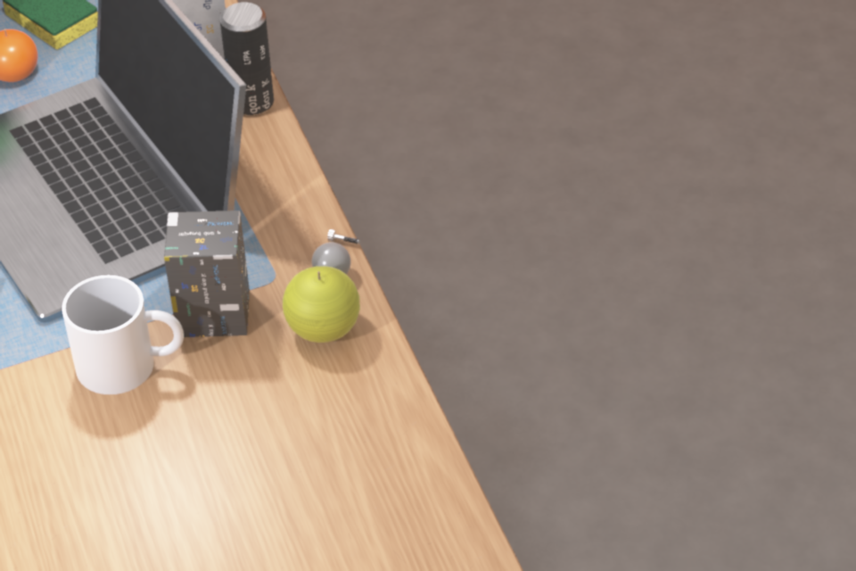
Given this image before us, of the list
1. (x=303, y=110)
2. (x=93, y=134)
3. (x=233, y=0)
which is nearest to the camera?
(x=93, y=134)

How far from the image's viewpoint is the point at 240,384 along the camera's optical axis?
1.995m

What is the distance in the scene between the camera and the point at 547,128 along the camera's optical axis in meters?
3.590

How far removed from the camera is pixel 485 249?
3.370m

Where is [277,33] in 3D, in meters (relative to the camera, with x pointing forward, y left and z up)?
(3.805, 0.297, 0.497)

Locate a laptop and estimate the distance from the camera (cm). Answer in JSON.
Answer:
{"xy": [118, 155], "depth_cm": 222.8}

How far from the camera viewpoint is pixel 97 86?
2317 mm

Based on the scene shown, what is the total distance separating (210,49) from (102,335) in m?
0.336

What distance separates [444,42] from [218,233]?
1.861 meters

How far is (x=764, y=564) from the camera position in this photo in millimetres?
2890

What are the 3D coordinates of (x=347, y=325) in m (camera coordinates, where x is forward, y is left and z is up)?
(2.003, 0.084, -0.041)

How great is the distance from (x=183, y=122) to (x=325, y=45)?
65.36 inches

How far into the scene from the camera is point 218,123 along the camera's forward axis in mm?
2067

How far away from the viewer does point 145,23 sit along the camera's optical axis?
7.092 feet

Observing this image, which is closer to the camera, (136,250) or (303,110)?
(136,250)

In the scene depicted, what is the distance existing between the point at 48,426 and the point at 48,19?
0.641m

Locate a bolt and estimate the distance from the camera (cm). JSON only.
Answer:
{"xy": [334, 236], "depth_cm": 213.3}

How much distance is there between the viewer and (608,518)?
295.5cm

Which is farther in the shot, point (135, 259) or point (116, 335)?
point (135, 259)
